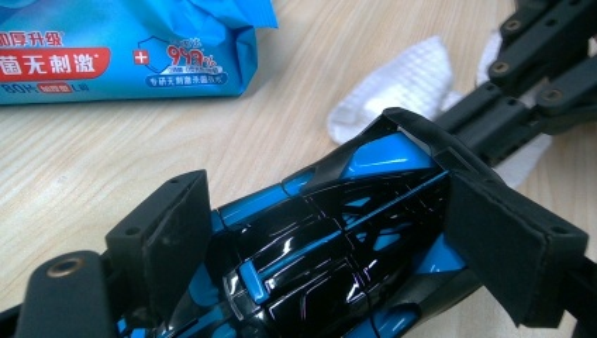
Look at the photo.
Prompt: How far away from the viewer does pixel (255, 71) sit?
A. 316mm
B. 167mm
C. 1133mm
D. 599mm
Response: B

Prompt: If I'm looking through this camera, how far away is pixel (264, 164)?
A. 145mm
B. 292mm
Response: A

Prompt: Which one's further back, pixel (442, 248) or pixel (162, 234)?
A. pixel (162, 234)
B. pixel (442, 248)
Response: B

